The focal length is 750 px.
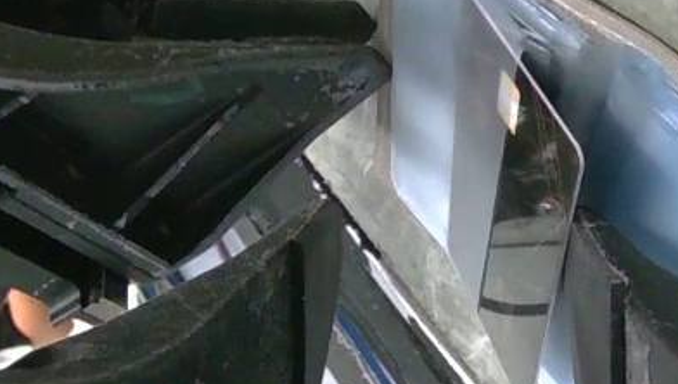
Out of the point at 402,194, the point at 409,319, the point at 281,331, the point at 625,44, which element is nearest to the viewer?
the point at 281,331

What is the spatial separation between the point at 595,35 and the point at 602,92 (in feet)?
0.036

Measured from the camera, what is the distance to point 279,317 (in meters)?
0.108

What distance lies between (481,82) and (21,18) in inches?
4.62

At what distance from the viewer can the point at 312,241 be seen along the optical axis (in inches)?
4.98

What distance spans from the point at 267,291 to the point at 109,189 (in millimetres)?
114

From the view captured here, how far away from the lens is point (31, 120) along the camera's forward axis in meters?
0.188

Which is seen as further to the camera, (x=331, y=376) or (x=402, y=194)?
(x=331, y=376)

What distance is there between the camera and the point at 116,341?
8.7 centimetres

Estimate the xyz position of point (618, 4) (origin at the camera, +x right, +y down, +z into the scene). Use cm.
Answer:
(5.1, -3.5, 13.0)

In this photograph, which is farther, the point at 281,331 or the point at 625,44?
the point at 625,44

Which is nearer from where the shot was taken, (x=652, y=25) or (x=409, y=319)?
(x=652, y=25)

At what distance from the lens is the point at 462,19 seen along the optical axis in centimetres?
16.8

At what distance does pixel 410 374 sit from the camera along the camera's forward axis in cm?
30.5

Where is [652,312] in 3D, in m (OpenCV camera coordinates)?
(0.036, 0.014, 0.082)

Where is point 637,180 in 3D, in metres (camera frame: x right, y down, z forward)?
(0.057, -0.002, 0.137)

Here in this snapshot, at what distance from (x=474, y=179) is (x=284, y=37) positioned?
70mm

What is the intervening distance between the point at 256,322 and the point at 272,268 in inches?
0.50

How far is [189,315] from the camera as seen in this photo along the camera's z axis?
0.309 ft

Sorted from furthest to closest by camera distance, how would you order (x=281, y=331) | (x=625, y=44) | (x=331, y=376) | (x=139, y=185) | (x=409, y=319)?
(x=331, y=376)
(x=409, y=319)
(x=139, y=185)
(x=625, y=44)
(x=281, y=331)

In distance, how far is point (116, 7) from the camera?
0.202 metres

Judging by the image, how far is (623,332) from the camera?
0.268 ft

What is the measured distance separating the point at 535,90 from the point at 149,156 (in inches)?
4.20
